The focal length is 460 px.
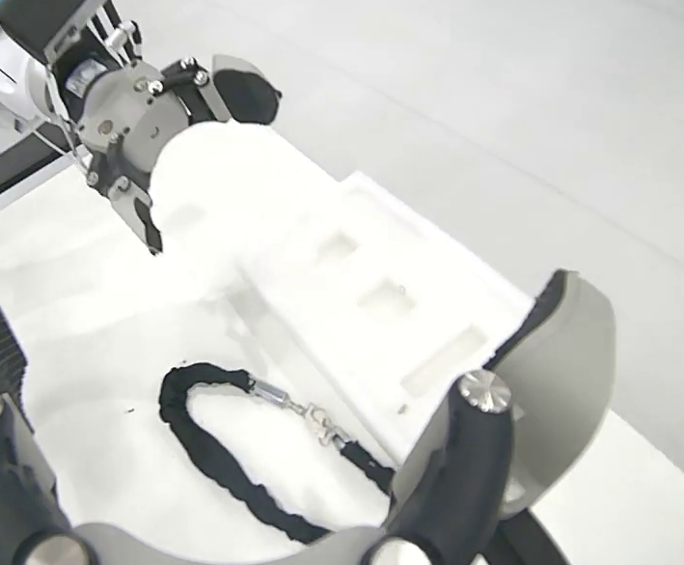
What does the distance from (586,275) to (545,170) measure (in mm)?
348

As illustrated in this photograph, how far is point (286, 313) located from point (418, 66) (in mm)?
1461

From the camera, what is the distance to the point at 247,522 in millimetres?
441

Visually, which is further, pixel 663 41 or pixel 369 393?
pixel 663 41

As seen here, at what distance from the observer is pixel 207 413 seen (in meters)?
0.50

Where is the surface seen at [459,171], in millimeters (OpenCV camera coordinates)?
(338, -330, 1441)

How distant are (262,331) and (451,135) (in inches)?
46.44

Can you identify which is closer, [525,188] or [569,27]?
[525,188]

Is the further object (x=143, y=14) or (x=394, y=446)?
(x=143, y=14)

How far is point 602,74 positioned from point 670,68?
0.21 metres

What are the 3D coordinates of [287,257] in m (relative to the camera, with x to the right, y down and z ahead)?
(-0.071, -0.030, 0.558)

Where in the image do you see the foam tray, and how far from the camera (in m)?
(419, 287), 0.527 m

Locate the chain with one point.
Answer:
[202,447]

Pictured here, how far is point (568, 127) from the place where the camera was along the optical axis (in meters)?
1.49

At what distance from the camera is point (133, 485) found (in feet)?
1.51

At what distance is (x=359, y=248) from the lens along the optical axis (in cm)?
56.1

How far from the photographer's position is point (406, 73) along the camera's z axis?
167.0 cm

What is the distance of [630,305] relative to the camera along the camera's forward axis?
120.4 cm

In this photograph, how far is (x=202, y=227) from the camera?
629 mm
